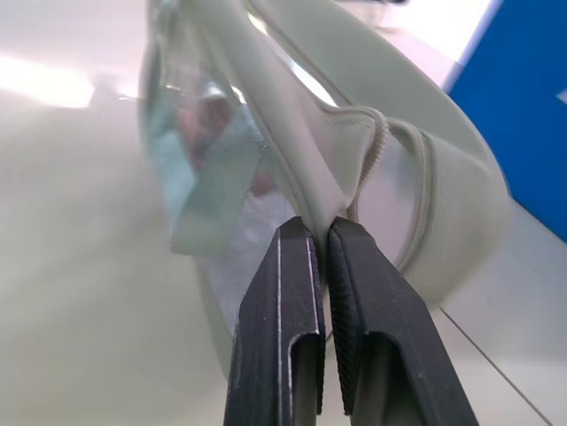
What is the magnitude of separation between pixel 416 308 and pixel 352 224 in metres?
0.027

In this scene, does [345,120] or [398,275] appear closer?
[398,275]

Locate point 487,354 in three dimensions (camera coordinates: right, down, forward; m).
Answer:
(0.140, 0.096, 0.234)

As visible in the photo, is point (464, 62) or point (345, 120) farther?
point (464, 62)

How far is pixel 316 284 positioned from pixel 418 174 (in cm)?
4.8

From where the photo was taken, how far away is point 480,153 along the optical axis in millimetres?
110

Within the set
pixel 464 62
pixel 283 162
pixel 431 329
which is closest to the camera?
pixel 431 329

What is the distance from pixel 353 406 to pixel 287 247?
33 mm

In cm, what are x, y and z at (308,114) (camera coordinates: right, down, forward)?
(0.9, -3.0, 10.9)

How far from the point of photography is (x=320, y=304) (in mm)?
63

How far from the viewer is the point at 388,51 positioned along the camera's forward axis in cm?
14.1

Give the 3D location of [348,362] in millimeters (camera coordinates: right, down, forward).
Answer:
(13, 28, 65)

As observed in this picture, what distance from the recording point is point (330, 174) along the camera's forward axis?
9.3 centimetres

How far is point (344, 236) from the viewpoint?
0.258ft

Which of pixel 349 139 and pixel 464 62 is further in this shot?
pixel 464 62

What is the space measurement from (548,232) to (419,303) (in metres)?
0.361

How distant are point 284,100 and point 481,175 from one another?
0.206ft

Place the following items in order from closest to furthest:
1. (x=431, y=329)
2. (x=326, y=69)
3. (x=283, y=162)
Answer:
(x=431, y=329) → (x=283, y=162) → (x=326, y=69)

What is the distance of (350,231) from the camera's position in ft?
0.266

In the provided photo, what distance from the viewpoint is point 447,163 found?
9.9cm

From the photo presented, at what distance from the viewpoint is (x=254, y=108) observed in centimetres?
10.0

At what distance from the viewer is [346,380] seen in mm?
67
